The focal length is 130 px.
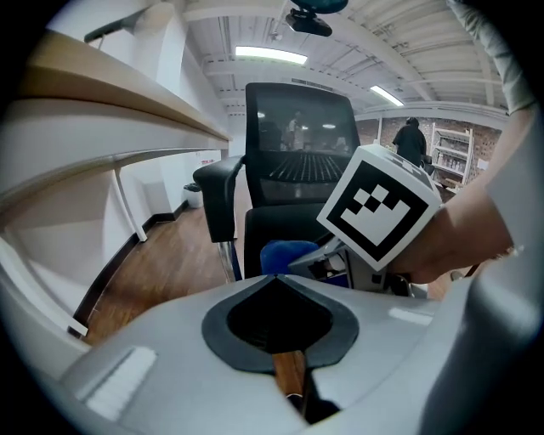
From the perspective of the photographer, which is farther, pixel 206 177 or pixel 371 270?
pixel 206 177

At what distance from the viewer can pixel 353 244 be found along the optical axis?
0.085 metres

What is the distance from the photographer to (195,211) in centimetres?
150.3

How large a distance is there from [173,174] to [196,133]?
1.400m

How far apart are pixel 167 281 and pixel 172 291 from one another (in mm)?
95

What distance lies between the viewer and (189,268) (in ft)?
2.476

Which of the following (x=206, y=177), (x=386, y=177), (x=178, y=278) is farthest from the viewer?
(x=178, y=278)

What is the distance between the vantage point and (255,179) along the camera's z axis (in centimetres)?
44.5

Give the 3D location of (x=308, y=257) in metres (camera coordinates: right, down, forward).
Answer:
(0.045, 0.053, 0.155)

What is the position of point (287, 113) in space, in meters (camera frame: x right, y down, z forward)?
(0.059, -0.405, 0.425)

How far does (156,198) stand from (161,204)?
0.080 meters

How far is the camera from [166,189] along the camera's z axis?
43.84 inches

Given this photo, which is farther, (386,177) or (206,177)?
(206,177)

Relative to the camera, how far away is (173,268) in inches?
28.65

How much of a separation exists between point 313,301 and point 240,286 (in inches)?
2.06

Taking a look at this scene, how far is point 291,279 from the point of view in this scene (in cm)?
9.6

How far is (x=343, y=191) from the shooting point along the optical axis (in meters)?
0.084
